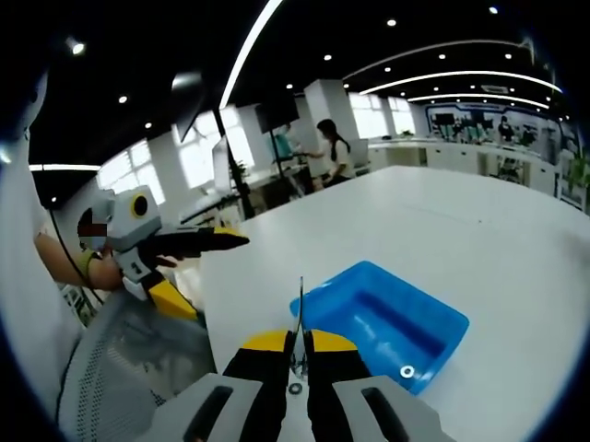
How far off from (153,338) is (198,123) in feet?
14.362

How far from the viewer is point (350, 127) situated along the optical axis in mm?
3603

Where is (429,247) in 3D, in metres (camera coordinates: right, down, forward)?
(0.253, 0.023, 0.313)

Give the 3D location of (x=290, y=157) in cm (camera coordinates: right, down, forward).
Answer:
(-6.6, -76.9, 182.8)

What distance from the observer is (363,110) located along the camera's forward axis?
4379mm

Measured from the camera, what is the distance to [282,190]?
251.3 centimetres

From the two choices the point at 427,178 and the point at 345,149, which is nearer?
the point at 427,178

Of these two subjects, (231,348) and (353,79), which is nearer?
(231,348)

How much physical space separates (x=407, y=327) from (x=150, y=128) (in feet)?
15.620

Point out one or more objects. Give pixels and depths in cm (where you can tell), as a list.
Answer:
- tweezers (300, 318)
- container (387, 318): 21.1 cm
- mesh chair (130, 360)

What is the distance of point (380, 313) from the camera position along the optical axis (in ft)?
0.729

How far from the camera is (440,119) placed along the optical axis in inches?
131.75

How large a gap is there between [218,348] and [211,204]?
0.599 meters

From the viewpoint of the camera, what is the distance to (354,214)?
541 mm

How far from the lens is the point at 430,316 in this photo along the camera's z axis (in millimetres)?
160

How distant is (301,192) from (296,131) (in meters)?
2.548

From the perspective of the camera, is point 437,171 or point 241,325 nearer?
point 241,325

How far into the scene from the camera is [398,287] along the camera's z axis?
0.201 m
